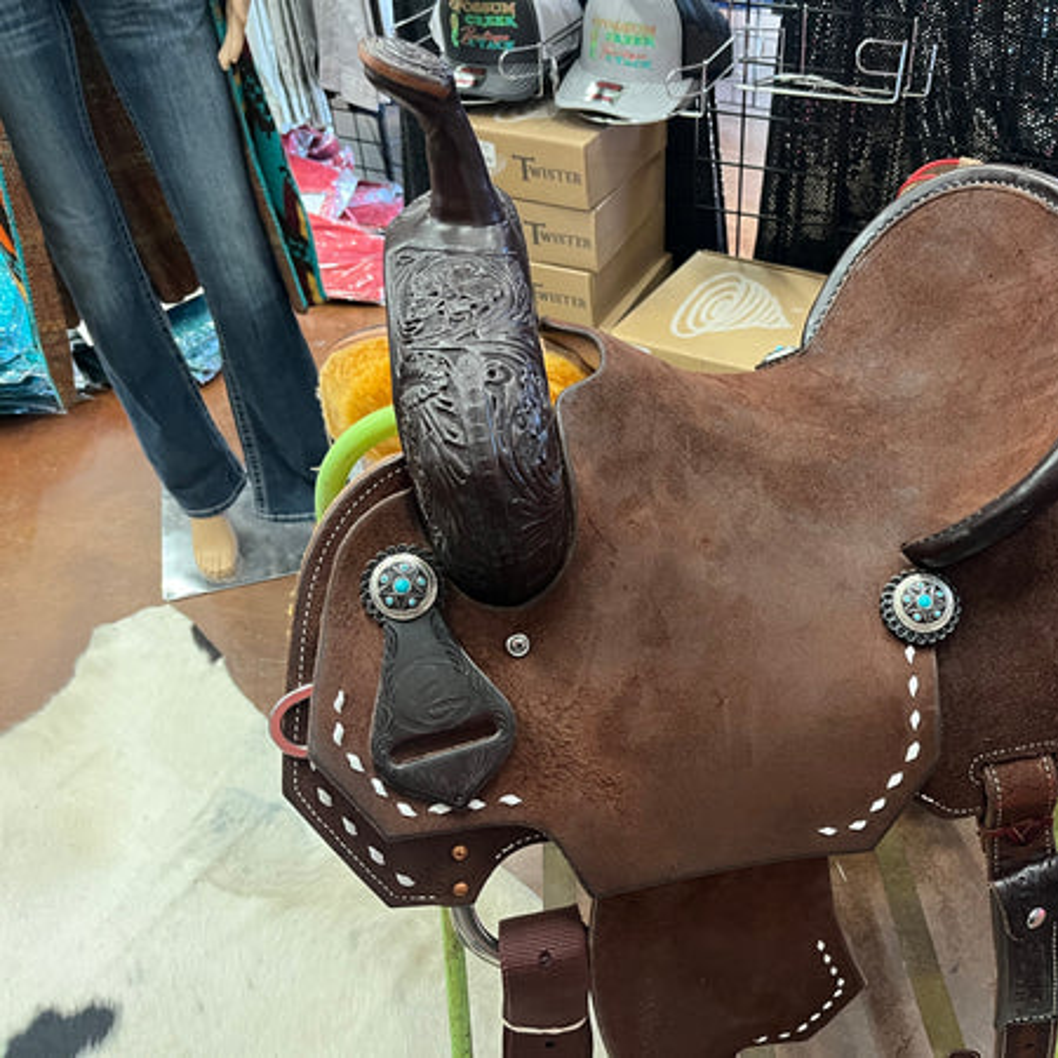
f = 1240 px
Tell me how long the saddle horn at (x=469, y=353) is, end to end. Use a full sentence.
Measured along its longest side, the saddle horn at (x=469, y=353) is about 0.3 meters.
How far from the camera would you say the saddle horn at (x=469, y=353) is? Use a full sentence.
The range from the camera to the saddle horn at (x=469, y=353) is 0.7 meters.
